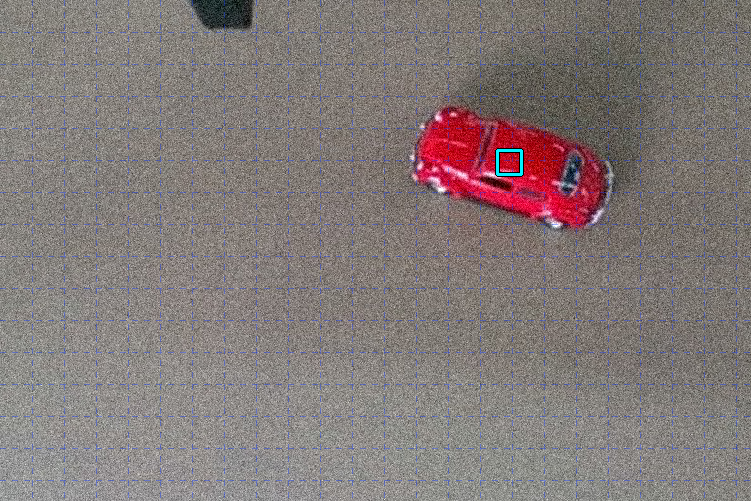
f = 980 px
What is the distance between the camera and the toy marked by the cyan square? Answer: Approximately 52.4 cm.
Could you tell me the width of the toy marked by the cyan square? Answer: Approximately 4.7 cm.
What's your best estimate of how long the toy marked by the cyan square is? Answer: Approximately 11.2 cm.
